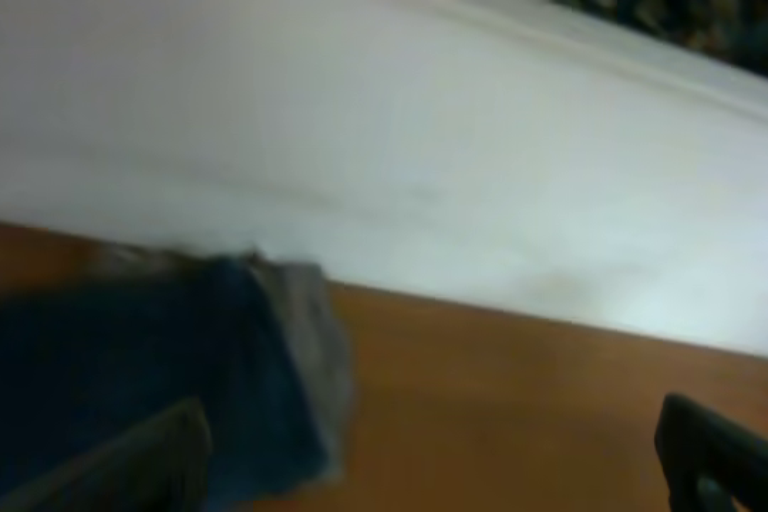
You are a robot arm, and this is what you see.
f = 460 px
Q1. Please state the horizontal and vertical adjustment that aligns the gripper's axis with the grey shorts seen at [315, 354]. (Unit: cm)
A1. Left by 13.5 cm, down by 25.2 cm.

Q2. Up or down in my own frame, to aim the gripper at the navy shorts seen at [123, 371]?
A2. Down.

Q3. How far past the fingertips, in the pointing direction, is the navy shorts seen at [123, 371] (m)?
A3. Approx. 0.248 m.

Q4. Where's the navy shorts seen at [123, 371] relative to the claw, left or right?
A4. Left.

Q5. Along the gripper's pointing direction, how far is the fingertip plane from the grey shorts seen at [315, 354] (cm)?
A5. Approx. 34.3 cm.

